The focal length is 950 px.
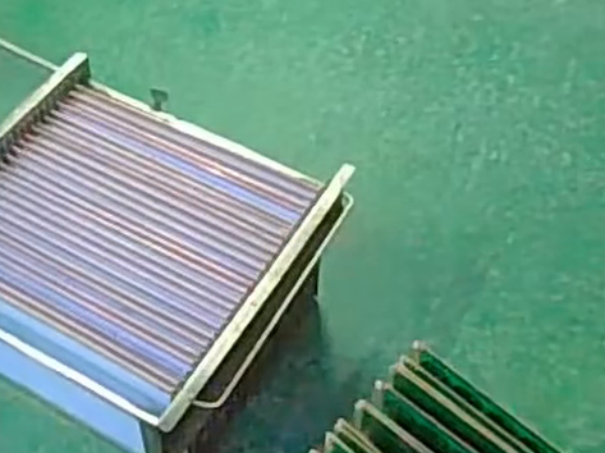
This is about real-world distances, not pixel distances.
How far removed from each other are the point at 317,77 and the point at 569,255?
0.542 metres

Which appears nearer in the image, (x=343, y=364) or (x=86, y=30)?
(x=343, y=364)

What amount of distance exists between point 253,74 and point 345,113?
0.616ft

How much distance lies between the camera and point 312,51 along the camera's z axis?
1.744 meters

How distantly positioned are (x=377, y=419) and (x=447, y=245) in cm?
69.9

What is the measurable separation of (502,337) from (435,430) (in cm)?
60.3

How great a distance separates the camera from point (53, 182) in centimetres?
121.9

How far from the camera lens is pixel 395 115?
1650 mm

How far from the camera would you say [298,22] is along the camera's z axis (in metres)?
1.795

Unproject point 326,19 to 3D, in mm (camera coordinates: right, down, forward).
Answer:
(46, -395, 1804)

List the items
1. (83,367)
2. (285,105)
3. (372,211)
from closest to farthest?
1. (83,367)
2. (372,211)
3. (285,105)

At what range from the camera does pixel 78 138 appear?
1260 millimetres

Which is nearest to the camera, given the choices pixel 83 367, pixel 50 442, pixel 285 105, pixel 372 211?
pixel 83 367

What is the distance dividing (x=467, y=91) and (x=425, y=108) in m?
0.093

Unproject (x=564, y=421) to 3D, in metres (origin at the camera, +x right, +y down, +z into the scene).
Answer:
(0.349, 0.260, 1.292)

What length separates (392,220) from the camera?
58.42 inches

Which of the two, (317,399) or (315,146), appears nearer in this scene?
(317,399)

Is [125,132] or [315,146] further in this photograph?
[315,146]

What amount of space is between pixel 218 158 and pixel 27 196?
0.254m

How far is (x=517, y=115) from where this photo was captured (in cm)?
167.0

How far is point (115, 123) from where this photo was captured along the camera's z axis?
1.281 m

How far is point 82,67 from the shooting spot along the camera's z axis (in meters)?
1.325

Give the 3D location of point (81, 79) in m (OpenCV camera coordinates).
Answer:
(-0.314, -0.208, 1.324)
